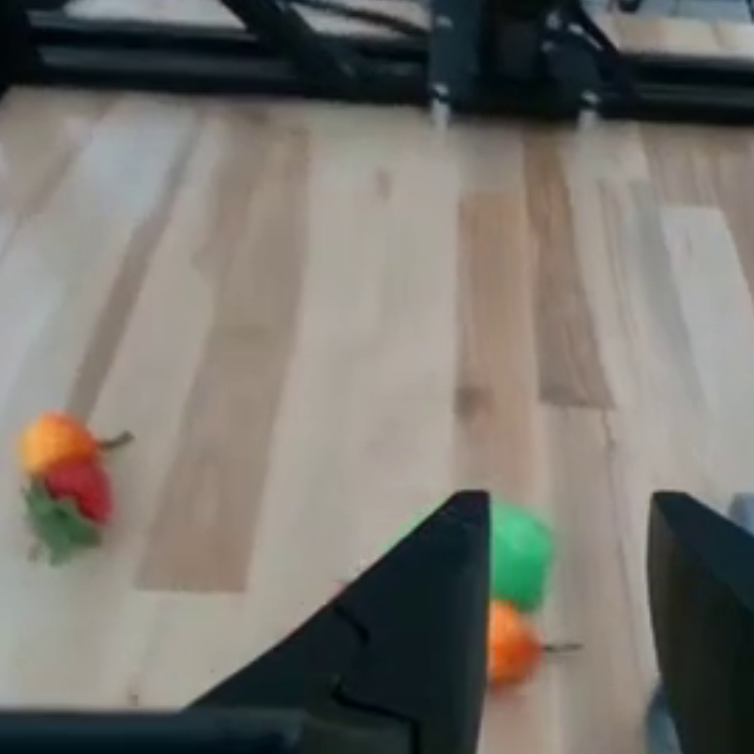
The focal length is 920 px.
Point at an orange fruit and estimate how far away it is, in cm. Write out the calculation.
Position in the image: (513, 634)
Endpoints: (514, 609), (514, 682)
Size in the image = 682 - 609 = 73 px
Physical size ≈ 2.8 cm
Distance from the camera = focal length × physical size / size in the image = 920 × 2.8 / 73 = 35.3 cm
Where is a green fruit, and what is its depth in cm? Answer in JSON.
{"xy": [519, 527], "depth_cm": 39.2}
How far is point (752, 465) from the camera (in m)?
0.456
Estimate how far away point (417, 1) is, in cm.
77.8
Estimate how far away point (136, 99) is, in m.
0.652
